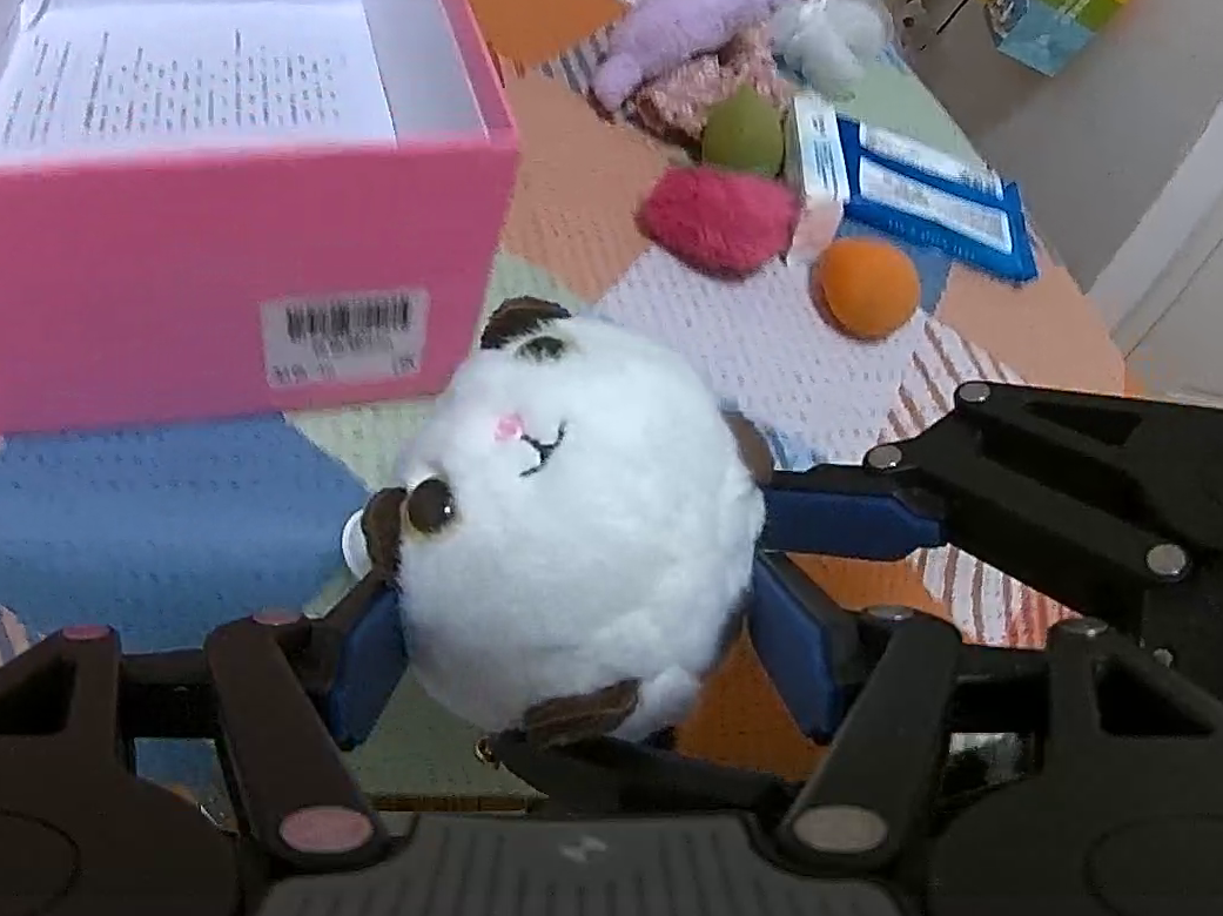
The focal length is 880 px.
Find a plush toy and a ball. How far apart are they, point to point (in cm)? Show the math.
Plush toy: at (568, 551), depth ≈ 12.5 cm
Ball: at (866, 284), depth ≈ 35.4 cm
Gap across the image ≈ 13.8 cm
Depth gap = 35.4 - 12.5 = 22.9 cm
Distance = sqrt(gap across the image^2 + depth gap^2) = sqrt(13.8^2 + 22.9^2) = 26.7 cm
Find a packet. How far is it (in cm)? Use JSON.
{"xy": [933, 192], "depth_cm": 42.6}
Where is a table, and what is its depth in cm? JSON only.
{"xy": [143, 493], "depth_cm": 24.7}
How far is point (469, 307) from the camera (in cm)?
26.3
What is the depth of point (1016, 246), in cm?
41.7
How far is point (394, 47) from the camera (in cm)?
36.7
